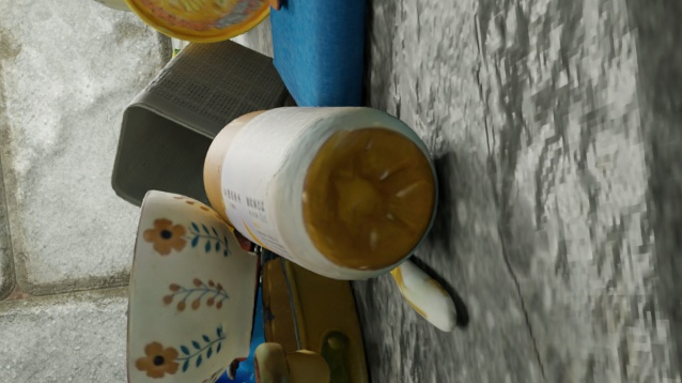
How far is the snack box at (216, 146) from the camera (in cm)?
86.6
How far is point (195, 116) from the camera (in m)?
0.647
